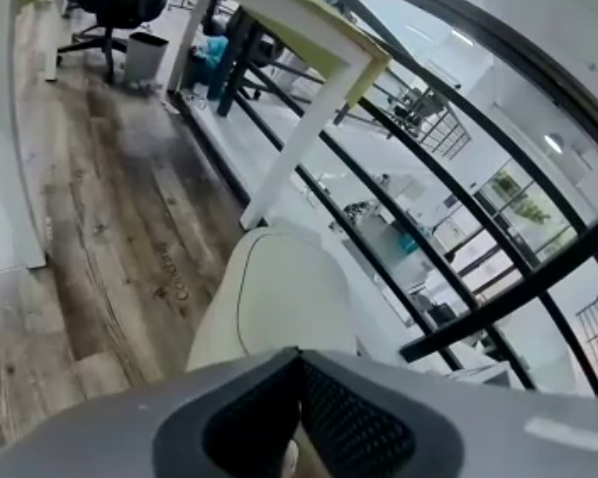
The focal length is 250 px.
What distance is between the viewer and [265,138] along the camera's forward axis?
4.320 feet

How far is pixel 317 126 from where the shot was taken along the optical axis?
695mm

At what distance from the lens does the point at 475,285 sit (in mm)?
5306

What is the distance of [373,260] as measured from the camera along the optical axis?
86.3 cm

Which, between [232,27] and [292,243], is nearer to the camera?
[292,243]

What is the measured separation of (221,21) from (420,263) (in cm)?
506.0

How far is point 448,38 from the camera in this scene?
3.36 meters

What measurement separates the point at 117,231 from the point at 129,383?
1.476ft

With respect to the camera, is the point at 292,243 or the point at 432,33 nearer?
the point at 292,243

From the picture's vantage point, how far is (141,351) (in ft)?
1.79

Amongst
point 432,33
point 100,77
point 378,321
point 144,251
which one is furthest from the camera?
point 432,33

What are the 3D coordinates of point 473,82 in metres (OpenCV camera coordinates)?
(3.053, -2.665, 3.497)

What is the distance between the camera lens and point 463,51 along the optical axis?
335.1 cm

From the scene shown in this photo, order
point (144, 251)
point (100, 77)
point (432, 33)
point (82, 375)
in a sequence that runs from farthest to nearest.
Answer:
1. point (432, 33)
2. point (100, 77)
3. point (144, 251)
4. point (82, 375)

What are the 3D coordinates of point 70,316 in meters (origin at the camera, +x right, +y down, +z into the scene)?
(-0.557, 0.198, 0.488)

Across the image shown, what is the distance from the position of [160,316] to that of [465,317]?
0.88 meters

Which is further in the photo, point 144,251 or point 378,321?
point 378,321

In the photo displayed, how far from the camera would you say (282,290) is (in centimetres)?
37.8

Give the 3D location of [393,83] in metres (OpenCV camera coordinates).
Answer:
(0.974, -1.558, 2.253)

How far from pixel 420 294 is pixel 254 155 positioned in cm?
479.9

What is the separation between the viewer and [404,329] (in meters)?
0.96

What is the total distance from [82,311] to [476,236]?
21.662 ft

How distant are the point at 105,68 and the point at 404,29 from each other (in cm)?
476.0
